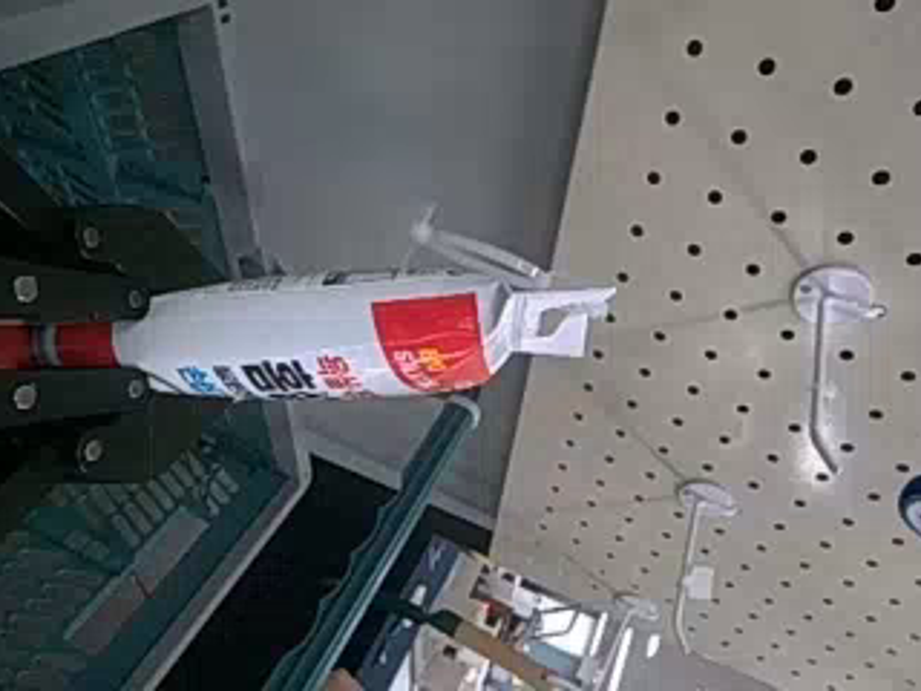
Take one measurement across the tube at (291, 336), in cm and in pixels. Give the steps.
Physical size ≈ 2.1 cm
Edge pixels: (291, 278), (293, 396)
Size in pixels = √((293 − 291)² + (396 − 278)²) = 118 px
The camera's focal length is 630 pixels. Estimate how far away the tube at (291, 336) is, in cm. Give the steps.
Depth = focal length × physical size / size in pixels = 630 × 2.1 / 118 = 11.2 cm
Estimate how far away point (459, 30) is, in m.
0.317
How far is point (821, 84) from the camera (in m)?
0.237
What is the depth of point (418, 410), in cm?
54.8
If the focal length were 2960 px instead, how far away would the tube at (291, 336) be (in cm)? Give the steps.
Depth = focal length × physical size / size in pixels = 2960 × 2.1 / 118 = 52.7 cm
